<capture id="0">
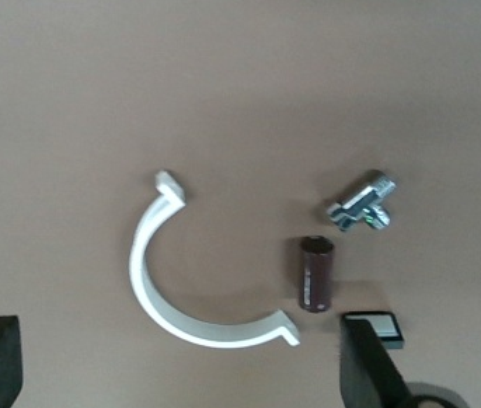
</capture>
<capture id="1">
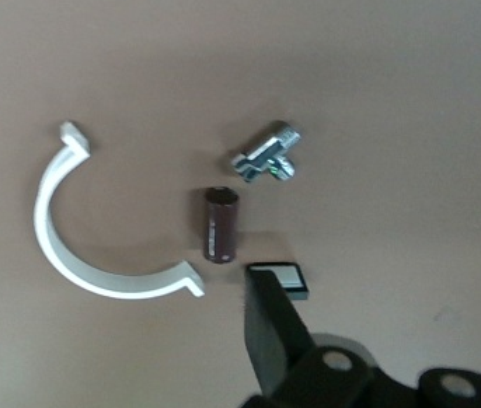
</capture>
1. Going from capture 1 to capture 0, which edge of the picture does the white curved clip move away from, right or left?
left
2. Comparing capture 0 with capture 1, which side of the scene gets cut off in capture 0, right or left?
right
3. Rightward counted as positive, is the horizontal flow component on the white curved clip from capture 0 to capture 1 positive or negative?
negative
